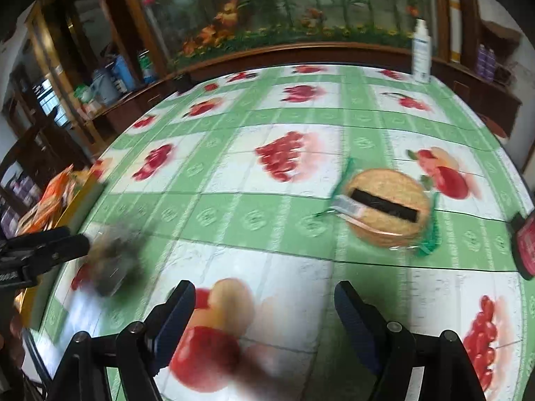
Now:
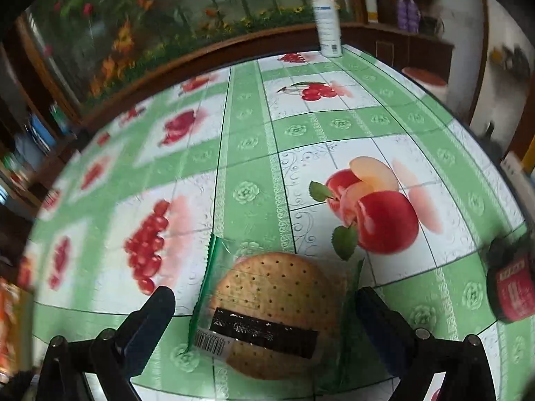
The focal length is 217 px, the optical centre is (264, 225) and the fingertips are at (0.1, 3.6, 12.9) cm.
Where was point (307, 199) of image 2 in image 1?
[404, 156]
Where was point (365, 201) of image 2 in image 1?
[440, 168]
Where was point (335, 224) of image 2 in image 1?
[421, 173]
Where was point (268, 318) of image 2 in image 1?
[389, 198]
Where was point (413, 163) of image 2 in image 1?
[469, 162]
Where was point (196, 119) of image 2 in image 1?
[316, 93]
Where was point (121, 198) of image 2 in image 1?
[245, 124]
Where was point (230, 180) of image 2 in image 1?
[352, 134]
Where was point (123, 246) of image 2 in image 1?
[252, 151]
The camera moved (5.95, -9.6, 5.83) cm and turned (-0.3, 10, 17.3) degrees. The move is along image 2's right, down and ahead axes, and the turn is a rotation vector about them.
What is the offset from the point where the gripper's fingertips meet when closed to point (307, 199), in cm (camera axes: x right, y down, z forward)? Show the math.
Match in image 1: (404, 156)
Lens distortion: too large to triangulate
Depth ≈ 16.0 cm
Right of the camera = (x − centre x) × depth / focal length = (307 − 264) × 16.0 / 217 = 3.2 cm
Down from the camera = (y − centre y) × depth / focal length = (199 − 225) × 16.0 / 217 = -1.9 cm
From the fingertips = (right, down, depth) − fingertips = (3.2, -1.9, 16.0) − (0.1, 3.6, 12.9) = (3.1, -5.5, 3.1) cm
Between the fingers? no
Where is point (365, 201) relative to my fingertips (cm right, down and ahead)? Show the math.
Match in image 1: (440, 168)
Lens distortion: too large to triangulate
Depth ≈ 14.7 cm
Right of the camera ≈ 7.4 cm
Down from the camera ≈ -1.8 cm
From the fingertips = (right, down, depth) − fingertips = (7.4, -1.8, 14.7) − (0.1, 3.6, 12.9) = (7.3, -5.4, 1.8) cm
Between the fingers? no
